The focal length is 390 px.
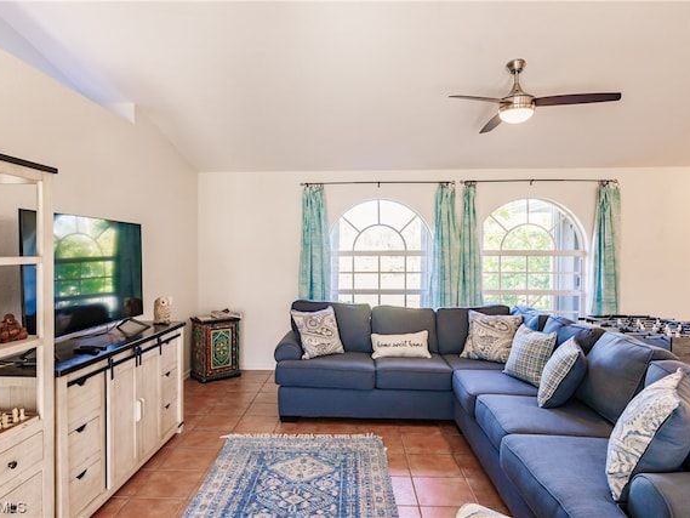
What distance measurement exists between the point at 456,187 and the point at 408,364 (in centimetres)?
236

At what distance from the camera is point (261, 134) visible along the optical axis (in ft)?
13.0

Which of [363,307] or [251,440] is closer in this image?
[251,440]

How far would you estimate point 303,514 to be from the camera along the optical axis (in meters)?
2.13

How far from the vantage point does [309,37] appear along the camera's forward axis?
2.75m

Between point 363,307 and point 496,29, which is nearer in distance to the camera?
point 496,29

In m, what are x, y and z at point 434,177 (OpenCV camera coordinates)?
(1.07, -0.97, 4.72)

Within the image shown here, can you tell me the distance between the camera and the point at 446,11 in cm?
257

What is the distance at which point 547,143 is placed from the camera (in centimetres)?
416

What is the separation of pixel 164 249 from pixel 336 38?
8.46 feet

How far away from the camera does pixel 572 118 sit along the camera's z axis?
3.77m

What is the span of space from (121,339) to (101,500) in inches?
35.3

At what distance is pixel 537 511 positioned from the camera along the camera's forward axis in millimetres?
1642

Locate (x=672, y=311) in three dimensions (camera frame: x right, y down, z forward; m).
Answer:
(3.85, 0.61, 4.73)

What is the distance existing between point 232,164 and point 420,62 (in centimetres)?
251

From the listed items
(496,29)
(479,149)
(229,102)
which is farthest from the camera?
(479,149)

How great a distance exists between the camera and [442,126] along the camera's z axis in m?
3.85

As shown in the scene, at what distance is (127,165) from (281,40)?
5.54 ft

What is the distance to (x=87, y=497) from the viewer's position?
2.02 m

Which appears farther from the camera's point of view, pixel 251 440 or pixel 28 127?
pixel 251 440

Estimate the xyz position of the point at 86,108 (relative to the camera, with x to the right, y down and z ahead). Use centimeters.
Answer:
(-187, -109, 278)

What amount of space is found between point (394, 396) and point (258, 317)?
7.12ft

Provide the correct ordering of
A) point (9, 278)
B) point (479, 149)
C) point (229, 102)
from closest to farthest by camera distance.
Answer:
point (9, 278)
point (229, 102)
point (479, 149)
